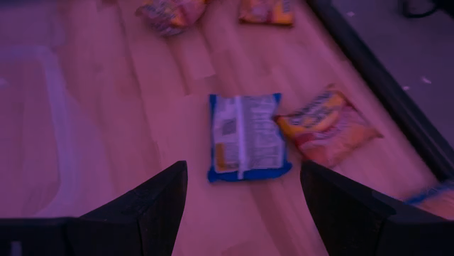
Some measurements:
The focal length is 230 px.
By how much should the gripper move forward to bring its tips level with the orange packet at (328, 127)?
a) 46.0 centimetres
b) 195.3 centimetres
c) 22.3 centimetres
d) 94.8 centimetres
c
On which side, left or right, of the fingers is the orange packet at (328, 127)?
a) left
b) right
b
